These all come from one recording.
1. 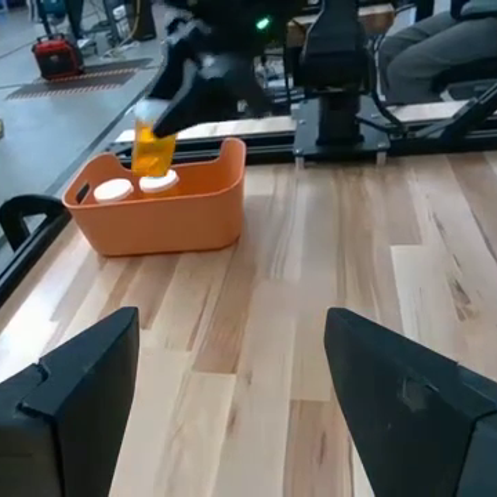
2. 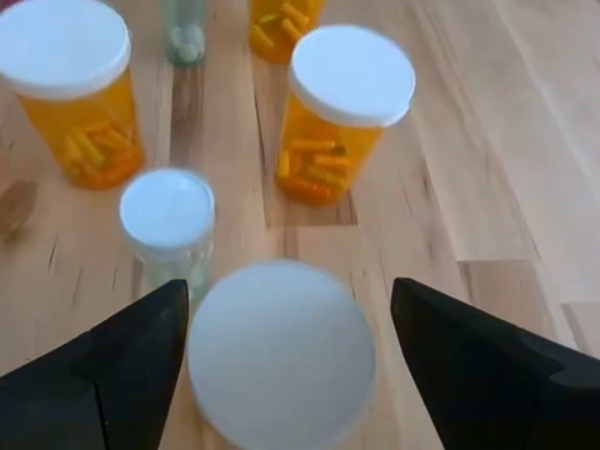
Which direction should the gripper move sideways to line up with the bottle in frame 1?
Left.

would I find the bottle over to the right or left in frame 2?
Left.

